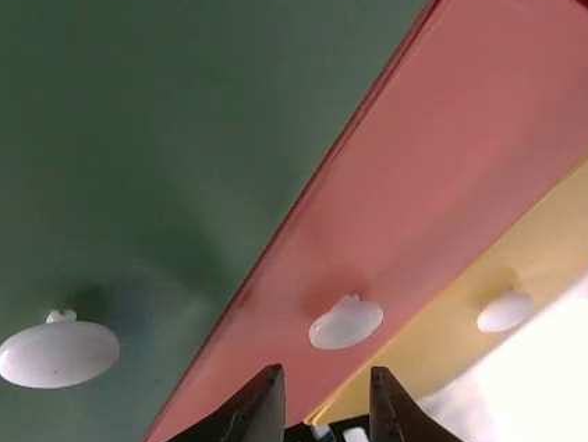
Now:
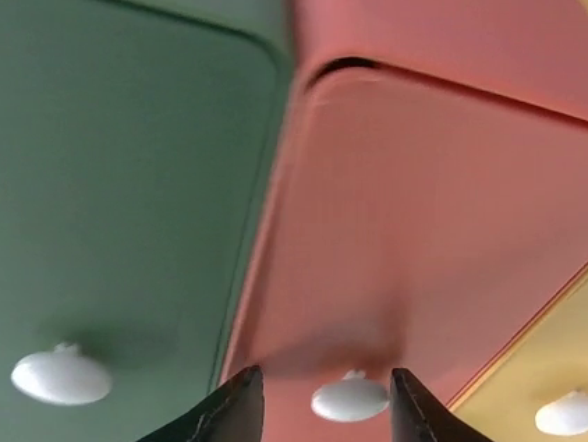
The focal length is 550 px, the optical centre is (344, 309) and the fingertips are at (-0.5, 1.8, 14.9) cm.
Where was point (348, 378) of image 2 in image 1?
[343, 302]
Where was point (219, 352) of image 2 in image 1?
[219, 298]
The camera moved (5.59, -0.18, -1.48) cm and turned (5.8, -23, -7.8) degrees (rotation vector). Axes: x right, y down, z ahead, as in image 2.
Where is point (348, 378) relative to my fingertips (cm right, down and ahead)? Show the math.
Same point in image 1: (343, 302)
Lens distortion: small
Corrected for the turn = (343, 302) rotated by (-5.8, 23, 7.8) degrees = (573, 376)
Disparity in x = 573 - 348 = 225 px
Pixels from centre = 573 - 344 = 229 px
Depth = (focal length · move right - pixels from centre · move ahead) / disparity = (550 · 5.59 - 229 · (-1.48)) / 225 = (3074.5 - (-338.92)) / 225 = 3413.42 / 225 = 15.2 cm
Right of the camera = (x - centre x) · depth / focal length = (348 - 344) · 15.2 / 550 = 0.1 cm
Down from the camera = (y - centre y) · depth / focal length = (378 - 309) · 15.2 / 550 = 1.9 cm
Offset = (right, down, depth) - fingertips = (0.1, 1.9, 15.2) - (-0.5, 1.8, 14.9) = (0.6, 0.1, 0.3) cm
Would the fingertips close on that exact spot? yes
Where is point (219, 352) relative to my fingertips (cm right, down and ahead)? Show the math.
Same point in image 1: (219, 298)
Lens distortion: small
Corrected for the turn = (219, 298) rotated by (-5.8, 23, 7.8) degrees = (441, 353)
Disparity in x = 441 - 219 = 222 px
Pixels from centre = 441 - 344 = 97 px
Depth = (focal length · move right - pixels from centre · move ahead) / disparity = (550 · 5.59 - 97 · (-1.48)) / 222 = (3074.5 - (-143.56)) / 222 = 3218.06 / 222 = 14.5 cm
Right of the camera = (x - centre x) · depth / focal length = (219 - 344) · 14.5 / 550 = -3.3 cm
Down from the camera = (y - centre y) · depth / focal length = (352 - 309) · 14.5 / 550 = 1.1 cm
Offset = (right, down, depth) - fingertips = (-3.3, 1.1, 14.5) - (-0.5, 1.8, 14.9) = (-2.8, -0.7, -0.4) cm
Would the fingertips close on that exact spot? maybe
